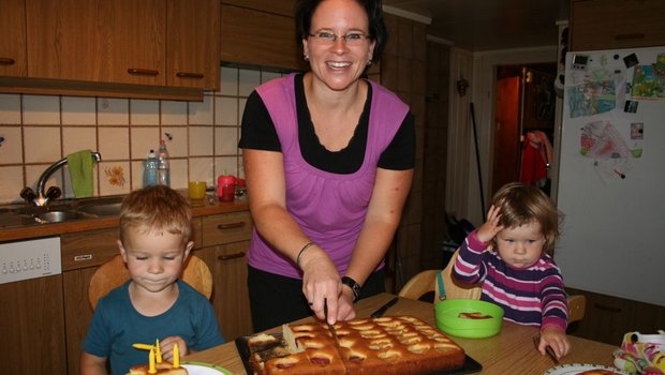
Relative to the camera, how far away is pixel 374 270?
146 centimetres

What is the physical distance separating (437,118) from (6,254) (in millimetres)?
4130

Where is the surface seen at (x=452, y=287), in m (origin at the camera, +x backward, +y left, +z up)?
(-1.62, -0.36, -0.30)

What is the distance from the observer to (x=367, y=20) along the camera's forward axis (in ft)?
4.28

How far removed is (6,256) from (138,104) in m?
1.18

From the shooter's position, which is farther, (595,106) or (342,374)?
(595,106)

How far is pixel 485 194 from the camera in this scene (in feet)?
19.6

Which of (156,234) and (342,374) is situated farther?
(156,234)

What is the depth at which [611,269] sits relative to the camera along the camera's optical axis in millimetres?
3072

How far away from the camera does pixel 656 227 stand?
2.94 metres

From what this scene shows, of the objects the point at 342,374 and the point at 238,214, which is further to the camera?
the point at 238,214

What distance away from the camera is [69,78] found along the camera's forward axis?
7.68 feet

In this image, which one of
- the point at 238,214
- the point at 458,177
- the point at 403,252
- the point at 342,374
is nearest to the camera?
the point at 342,374

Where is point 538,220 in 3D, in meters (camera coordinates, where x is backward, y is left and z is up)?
(-1.48, -0.57, -0.09)

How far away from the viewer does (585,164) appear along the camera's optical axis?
10.4 ft

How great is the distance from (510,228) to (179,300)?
0.90 metres

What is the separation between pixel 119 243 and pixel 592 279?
2.79 metres

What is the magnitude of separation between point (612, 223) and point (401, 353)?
8.55ft

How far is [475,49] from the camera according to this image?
5.80 meters

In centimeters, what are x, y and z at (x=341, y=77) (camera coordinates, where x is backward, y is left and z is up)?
(-129, -2, 27)

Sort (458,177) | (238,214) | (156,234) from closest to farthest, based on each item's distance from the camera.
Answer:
(156,234)
(238,214)
(458,177)

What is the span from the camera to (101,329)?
1.23 m

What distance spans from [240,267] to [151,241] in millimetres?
1593
